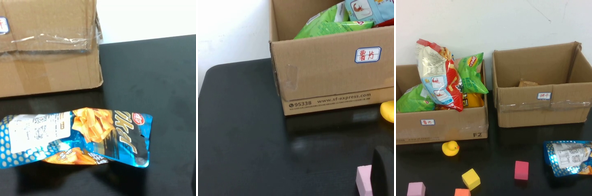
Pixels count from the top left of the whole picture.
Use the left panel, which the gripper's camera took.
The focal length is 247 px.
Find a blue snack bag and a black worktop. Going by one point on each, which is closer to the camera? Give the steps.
Blue snack bag: pixel (75, 139), depth: about 35.9 cm
Black worktop: pixel (175, 81), depth: about 49.8 cm
Comparison: 35.9 < 49.8
Closer: blue snack bag
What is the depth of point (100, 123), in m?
0.341
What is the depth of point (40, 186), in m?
0.337
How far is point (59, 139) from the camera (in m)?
0.351
